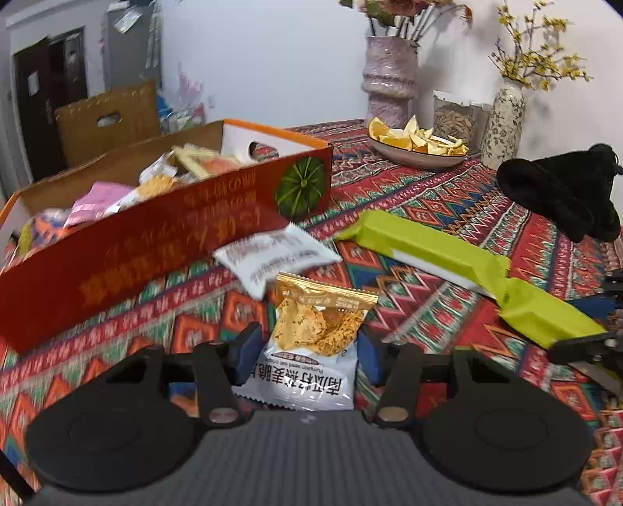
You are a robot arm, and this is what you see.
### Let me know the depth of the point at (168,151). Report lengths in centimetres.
34.8 centimetres

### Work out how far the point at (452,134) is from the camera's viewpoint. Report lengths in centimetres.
53.1 centimetres

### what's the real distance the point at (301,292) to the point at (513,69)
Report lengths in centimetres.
55.9 centimetres

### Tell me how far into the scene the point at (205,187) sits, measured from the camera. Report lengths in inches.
7.4 inches

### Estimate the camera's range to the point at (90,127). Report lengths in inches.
28.1 inches

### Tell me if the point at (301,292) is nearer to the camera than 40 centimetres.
yes

